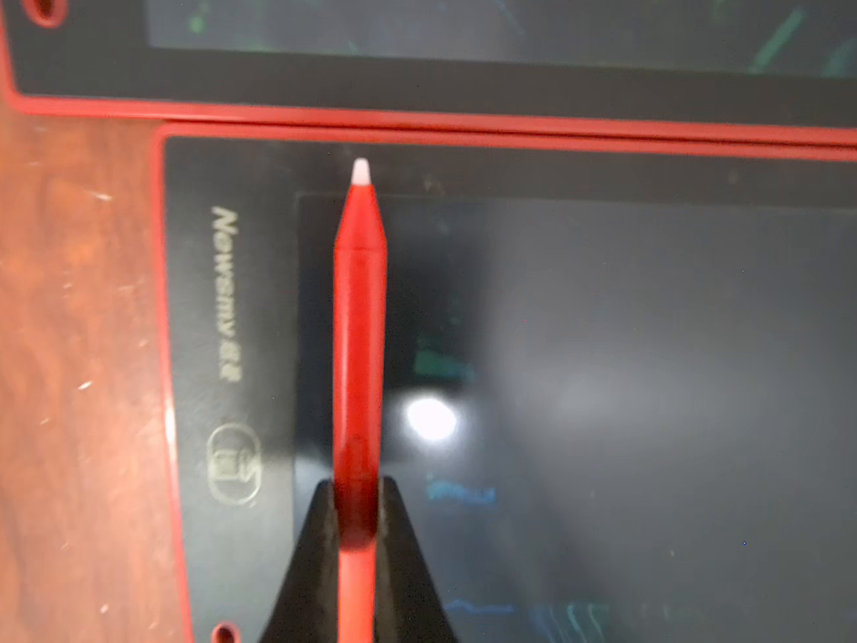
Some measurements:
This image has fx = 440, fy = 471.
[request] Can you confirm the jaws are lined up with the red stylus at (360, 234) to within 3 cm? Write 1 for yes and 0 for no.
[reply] 0
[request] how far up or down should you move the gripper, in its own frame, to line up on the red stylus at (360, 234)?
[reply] It's 5.7 cm up in the gripper's frame.
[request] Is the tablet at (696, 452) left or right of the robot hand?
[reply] The tablet at (696, 452)? right.
